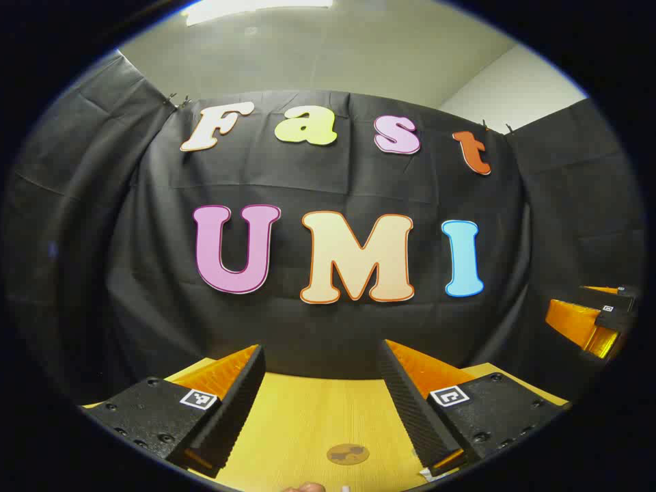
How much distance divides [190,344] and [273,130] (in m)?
0.89

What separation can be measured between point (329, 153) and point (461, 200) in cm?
48.8

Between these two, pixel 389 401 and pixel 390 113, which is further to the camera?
pixel 390 113

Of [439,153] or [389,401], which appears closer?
[389,401]

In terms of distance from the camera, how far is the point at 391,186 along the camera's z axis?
655 millimetres

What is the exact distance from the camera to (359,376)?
597 mm

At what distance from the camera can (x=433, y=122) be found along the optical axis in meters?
0.69

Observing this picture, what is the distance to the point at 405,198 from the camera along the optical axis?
2.151 ft

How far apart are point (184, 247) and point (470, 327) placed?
3.313 feet

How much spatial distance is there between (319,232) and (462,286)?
50.1cm

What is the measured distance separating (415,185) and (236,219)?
584 mm

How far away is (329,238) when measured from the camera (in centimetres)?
59.9

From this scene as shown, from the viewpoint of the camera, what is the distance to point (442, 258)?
63.2 centimetres

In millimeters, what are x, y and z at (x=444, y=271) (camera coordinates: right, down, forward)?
(372, 91, 623)

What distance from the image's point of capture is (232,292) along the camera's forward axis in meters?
0.59

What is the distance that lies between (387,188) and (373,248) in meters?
0.23

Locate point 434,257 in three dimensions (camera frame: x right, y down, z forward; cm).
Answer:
(34.0, 4.0, 63.7)

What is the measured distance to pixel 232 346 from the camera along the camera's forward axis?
57.7 cm

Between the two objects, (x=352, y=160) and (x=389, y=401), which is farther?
(x=352, y=160)

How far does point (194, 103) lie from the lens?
673 mm

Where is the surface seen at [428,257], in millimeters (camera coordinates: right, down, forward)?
(313, 39, 633)
